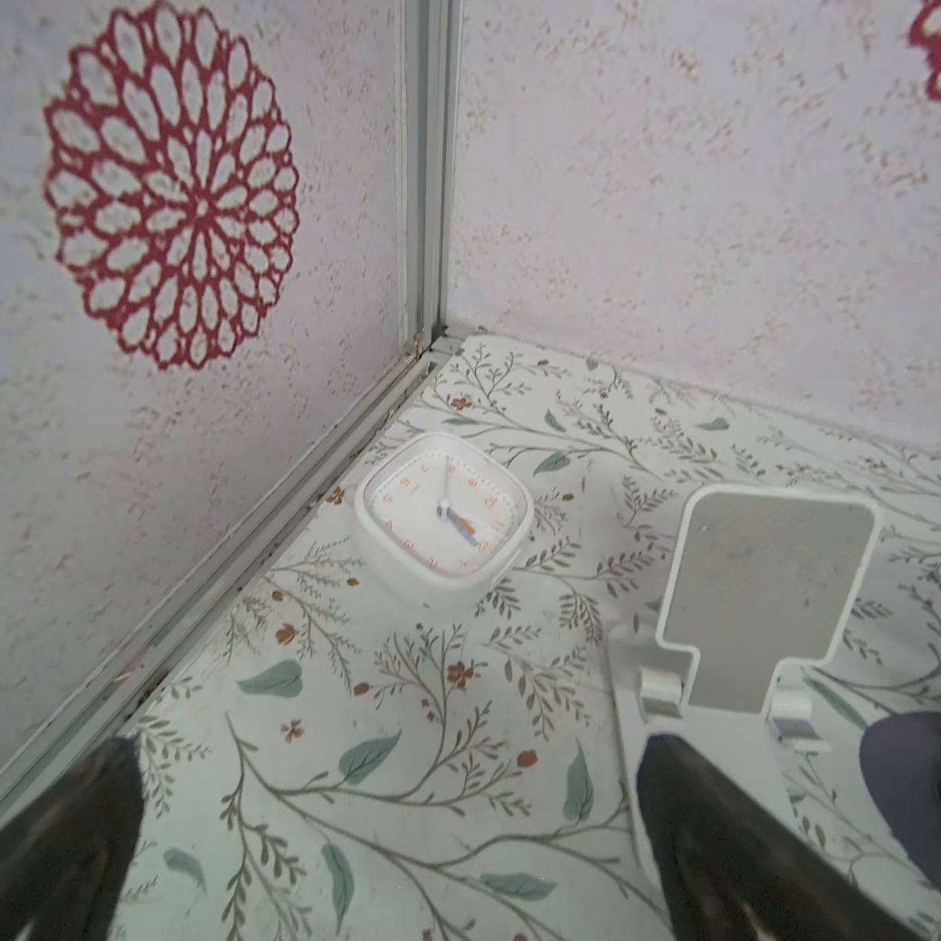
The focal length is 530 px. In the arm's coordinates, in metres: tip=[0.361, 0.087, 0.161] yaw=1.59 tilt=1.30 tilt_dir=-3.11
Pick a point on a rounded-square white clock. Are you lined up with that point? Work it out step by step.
Rounded-square white clock: at (445, 521)
Going straight down, the gripper lands at: (423, 925)
Offset right in the image ≈ 0.015 m
Offset up in the image ≈ 0.161 m
Image right, in the arm's axes = (cos(yaw), sin(yaw)) = (cos(1.59), sin(1.59)) = (-0.019, 1.000)
Image up, in the arm's axes = (-sin(yaw), cos(yaw)) = (-1.000, -0.019)
Move = offset right · image right + offset up · image up = 0.015 · (-0.019, 1.000) + 0.161 · (-1.000, -0.019) = (-0.161, 0.012) m
Target = tip + move = (0.361, 0.087) + (-0.161, 0.012) = (0.200, 0.099) m
Distance to move = √((-0.161)² + 0.012²) = 0.161 m
Lined up (within 0.02 m)? 0.161 ≥ 0.02, so no
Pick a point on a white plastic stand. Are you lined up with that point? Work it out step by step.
White plastic stand: at (757, 602)
Going straight down, the gripper lands at: (423, 925)
Offset right in the image ≈ 0.126 m
Offset up in the image ≈ 0.076 m
Image right, in the arm's axes = (cos(yaw), sin(yaw)) = (cos(1.59), sin(1.59)) = (-0.019, 1.000)
Image up, in the arm's axes = (-sin(yaw), cos(yaw)) = (-1.000, -0.019)
Move = offset right · image right + offset up · image up = 0.126 · (-0.019, 1.000) + 0.076 · (-1.000, -0.019) = (-0.078, 0.125) m
Target = tip + move = (0.361, 0.087) + (-0.078, 0.125) = (0.283, 0.212) m
Distance to move = √((-0.078)² + 0.125²) = 0.147 m
Lined up (within 0.02 m)? 0.147 ≥ 0.02, so no
